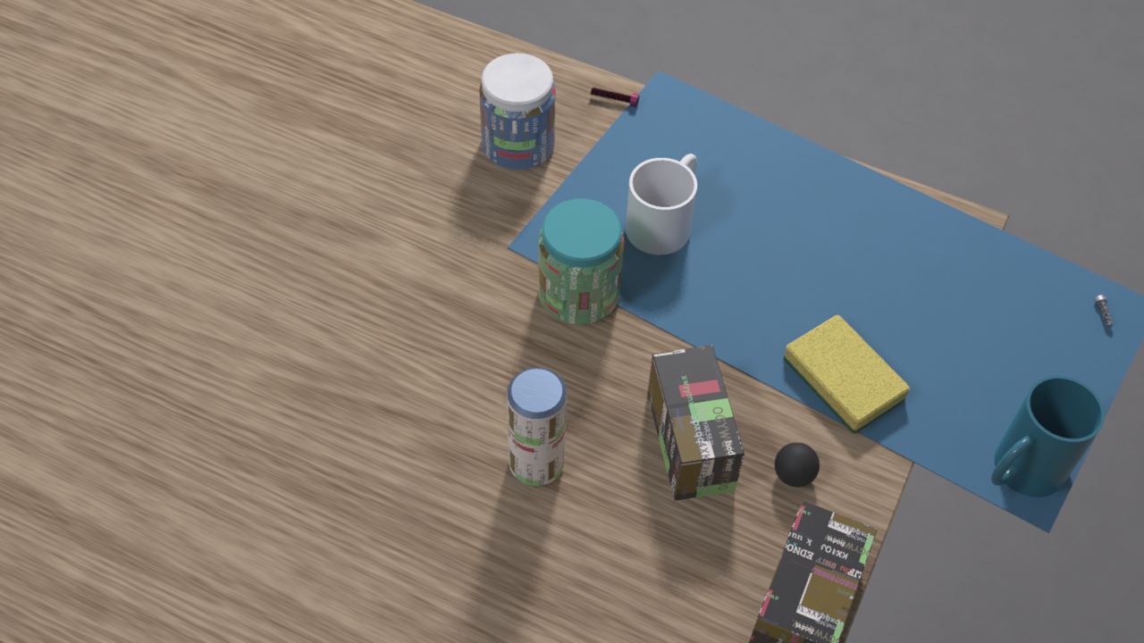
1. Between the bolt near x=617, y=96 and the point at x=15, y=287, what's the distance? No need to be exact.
2 ft
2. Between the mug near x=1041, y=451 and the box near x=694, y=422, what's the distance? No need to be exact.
1 ft
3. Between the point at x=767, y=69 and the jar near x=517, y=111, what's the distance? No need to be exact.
5 ft
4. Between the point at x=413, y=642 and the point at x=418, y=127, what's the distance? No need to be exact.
2 ft
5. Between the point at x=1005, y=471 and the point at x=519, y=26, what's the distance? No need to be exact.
6 ft
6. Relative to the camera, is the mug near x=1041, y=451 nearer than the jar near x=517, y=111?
Yes
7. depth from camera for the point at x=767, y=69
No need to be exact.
10 ft
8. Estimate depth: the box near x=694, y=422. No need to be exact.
4 ft
